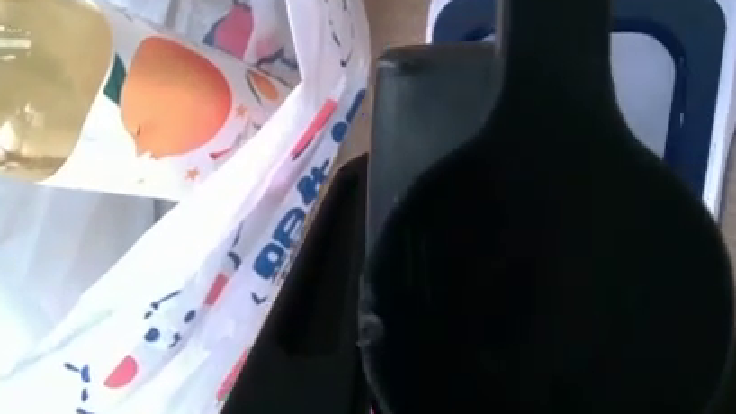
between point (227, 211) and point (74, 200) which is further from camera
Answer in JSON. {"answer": "point (74, 200)"}
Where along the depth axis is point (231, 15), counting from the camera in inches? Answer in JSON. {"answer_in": 12.8}
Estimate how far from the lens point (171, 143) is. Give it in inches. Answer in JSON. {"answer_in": 8.2}
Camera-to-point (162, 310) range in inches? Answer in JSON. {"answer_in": 8.5}
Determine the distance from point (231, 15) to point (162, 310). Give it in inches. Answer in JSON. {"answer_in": 7.0}
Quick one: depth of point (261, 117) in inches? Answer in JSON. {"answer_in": 9.3}
